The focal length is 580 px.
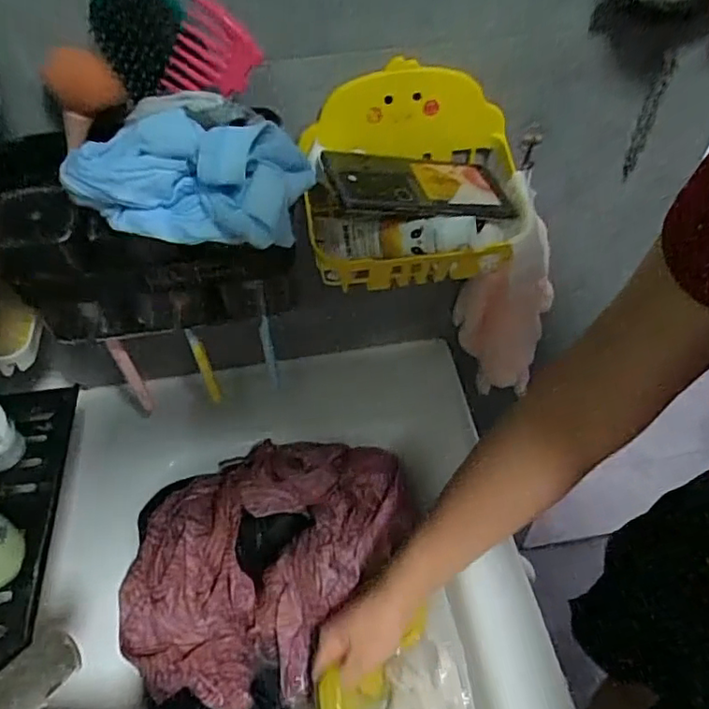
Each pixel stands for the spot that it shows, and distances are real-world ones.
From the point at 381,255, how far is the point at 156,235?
190 millimetres

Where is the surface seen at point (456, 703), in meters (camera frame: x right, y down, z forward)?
(0.094, 0.319, 0.529)

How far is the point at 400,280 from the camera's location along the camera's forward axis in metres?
0.513

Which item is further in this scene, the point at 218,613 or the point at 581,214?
the point at 581,214

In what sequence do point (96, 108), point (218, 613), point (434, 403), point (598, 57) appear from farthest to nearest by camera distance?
point (434, 403) > point (218, 613) > point (598, 57) > point (96, 108)

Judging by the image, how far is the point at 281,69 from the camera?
1.406 ft

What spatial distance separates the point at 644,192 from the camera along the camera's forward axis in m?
0.611

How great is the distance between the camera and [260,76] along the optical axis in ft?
1.382

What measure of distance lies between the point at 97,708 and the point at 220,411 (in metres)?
0.306

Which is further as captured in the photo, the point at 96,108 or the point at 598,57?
the point at 598,57

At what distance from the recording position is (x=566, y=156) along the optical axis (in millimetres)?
568

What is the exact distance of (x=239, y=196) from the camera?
37.2 centimetres

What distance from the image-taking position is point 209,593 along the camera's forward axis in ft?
1.788

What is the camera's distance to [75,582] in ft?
1.871

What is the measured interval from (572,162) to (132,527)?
0.591 meters

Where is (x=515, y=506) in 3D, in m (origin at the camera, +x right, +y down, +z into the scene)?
(0.129, 0.122, 0.463)

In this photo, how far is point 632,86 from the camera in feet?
1.718

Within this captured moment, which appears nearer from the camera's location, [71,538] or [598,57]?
[598,57]

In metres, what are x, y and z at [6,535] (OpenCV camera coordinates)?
(-0.245, 0.127, 0.406)

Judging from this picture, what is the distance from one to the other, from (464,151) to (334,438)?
34.8 cm

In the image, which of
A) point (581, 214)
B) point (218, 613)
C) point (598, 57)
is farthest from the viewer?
point (581, 214)

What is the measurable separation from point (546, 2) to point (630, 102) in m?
0.140

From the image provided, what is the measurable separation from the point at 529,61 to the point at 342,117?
0.545ft
